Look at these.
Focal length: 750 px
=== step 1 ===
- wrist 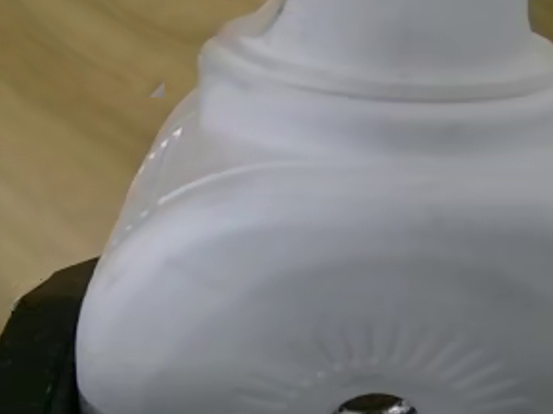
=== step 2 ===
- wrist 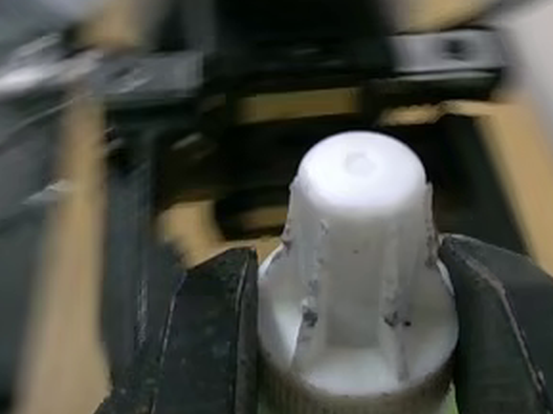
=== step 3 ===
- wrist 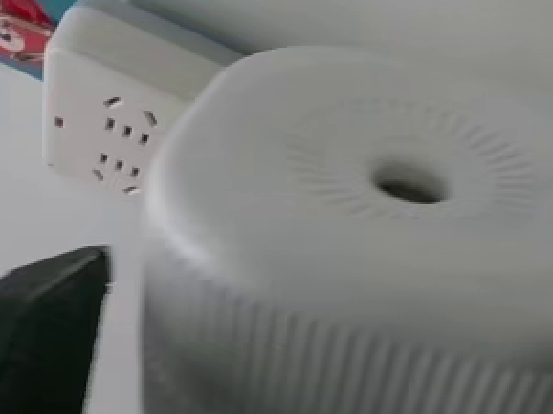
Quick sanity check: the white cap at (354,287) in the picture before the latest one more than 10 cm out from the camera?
Nope
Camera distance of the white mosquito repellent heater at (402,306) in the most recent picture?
6.8 cm
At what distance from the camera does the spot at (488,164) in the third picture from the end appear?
6.4 cm
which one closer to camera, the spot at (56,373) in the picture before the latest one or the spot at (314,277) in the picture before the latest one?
The spot at (314,277) in the picture before the latest one
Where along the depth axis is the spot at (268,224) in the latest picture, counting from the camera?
7.3 cm
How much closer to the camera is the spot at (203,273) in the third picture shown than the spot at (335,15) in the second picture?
7.4 cm
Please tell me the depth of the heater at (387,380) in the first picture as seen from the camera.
6.6 cm
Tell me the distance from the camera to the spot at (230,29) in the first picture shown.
7.5 cm
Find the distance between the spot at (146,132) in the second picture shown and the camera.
13.8 cm
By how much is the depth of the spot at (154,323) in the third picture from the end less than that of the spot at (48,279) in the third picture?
2.0 cm
